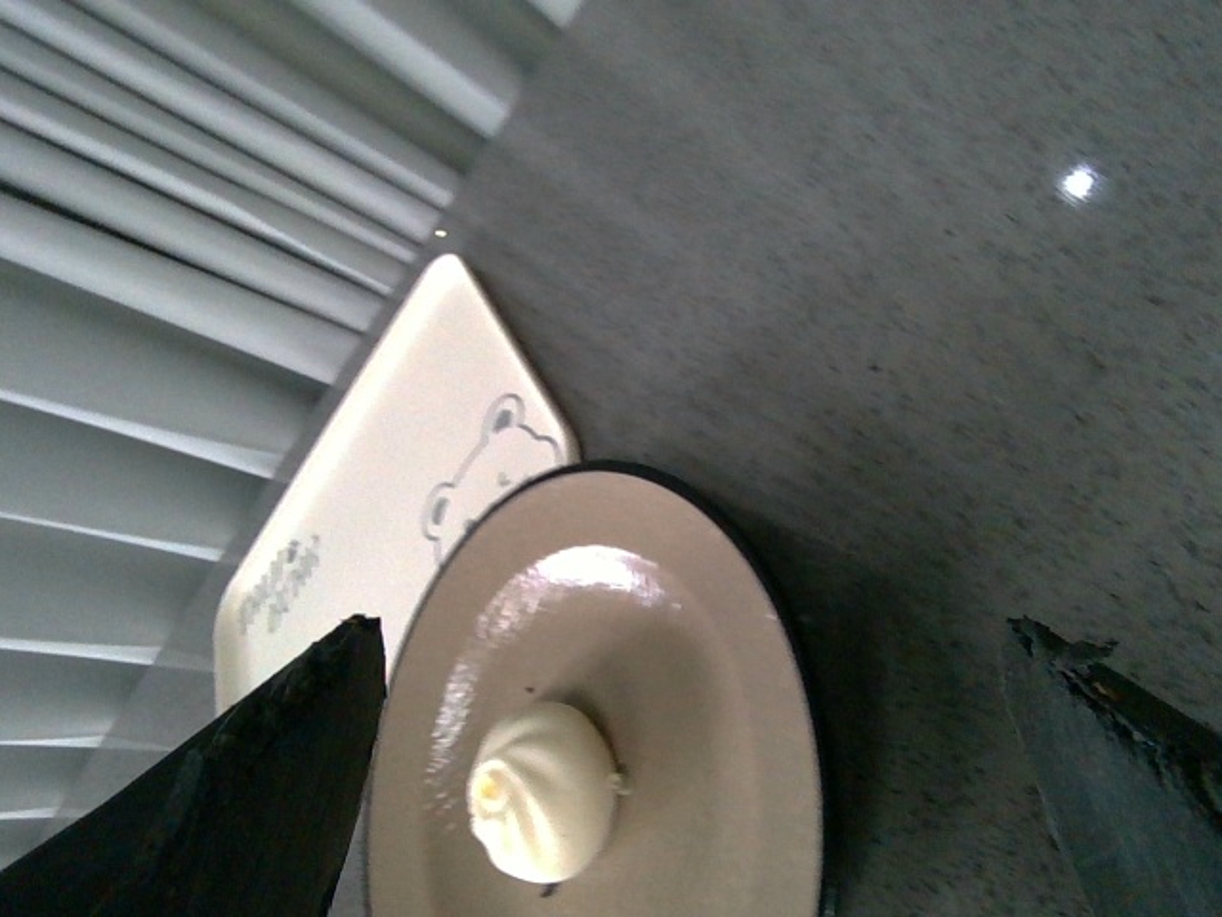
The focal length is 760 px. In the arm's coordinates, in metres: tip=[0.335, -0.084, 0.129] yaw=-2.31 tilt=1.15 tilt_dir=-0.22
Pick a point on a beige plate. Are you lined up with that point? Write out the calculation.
Beige plate: at (600, 597)
Going straight down, the gripper lands at: (1051, 708)
Gap right in the picture ≈ -0.131 m
Gap up in the picture ≈ 0.043 m
Picture right, in the arm's axes = (cos(yaw), sin(yaw)) = (cos(-2.31), sin(-2.31)) = (-0.674, -0.739)
Picture up, in the arm's axes = (-sin(yaw), cos(yaw)) = (0.739, -0.674)
Move = gap right × picture right + gap up × picture up = -0.131 × (-0.674, -0.739) + 0.043 × (0.739, -0.674) = (0.120, 0.068) m
Target = tip + move = (0.335, -0.084) + (0.120, 0.068) = (0.455, -0.016) m
Distance to move = √(0.120² + 0.068²) = 0.138 m
Lined up (within 0.02 m)? 0.138 ≥ 0.02, so no
